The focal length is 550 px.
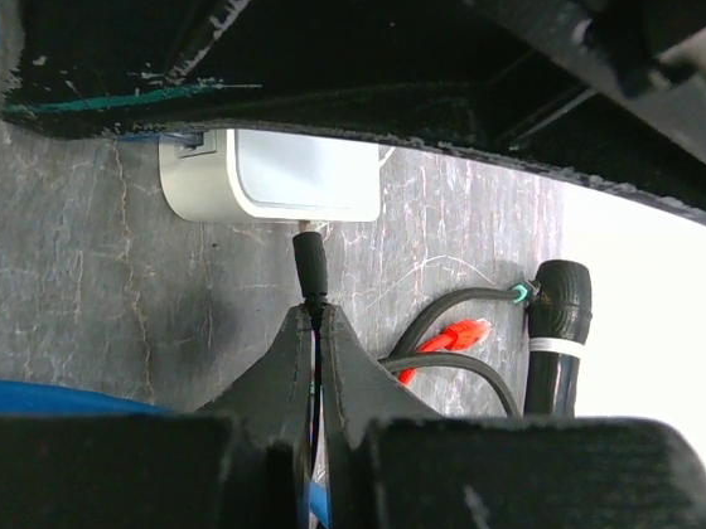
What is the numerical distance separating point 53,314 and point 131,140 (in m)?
0.04

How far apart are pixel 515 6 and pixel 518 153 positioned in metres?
0.03

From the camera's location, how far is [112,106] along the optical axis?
0.09 metres

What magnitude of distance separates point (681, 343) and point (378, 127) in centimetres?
51.4

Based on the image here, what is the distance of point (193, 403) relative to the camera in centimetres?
13.5

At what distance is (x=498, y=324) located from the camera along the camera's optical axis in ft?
1.19

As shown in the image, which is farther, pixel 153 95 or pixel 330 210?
pixel 330 210

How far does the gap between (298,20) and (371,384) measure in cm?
5.6

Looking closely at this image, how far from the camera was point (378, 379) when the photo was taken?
0.303ft

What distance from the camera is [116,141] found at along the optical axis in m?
0.12

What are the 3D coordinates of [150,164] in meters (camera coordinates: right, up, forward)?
(-0.047, 0.023, 0.124)

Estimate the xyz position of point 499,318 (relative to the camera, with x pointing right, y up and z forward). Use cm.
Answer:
(9.6, -3.5, 36.3)

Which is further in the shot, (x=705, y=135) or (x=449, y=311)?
(x=449, y=311)

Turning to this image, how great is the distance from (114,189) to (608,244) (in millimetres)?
526

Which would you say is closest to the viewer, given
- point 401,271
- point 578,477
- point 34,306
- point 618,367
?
point 578,477

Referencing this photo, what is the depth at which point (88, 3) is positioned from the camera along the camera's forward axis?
0.07m

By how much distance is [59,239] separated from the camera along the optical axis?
0.344 feet

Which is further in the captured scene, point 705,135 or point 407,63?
point 407,63

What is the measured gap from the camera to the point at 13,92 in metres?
0.09

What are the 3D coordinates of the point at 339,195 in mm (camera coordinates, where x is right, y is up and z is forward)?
(-4, 18, 142)

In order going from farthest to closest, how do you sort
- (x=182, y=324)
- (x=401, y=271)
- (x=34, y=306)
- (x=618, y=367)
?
(x=618, y=367) > (x=401, y=271) > (x=182, y=324) > (x=34, y=306)

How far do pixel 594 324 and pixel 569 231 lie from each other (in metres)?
0.10

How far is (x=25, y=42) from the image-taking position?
0.07m
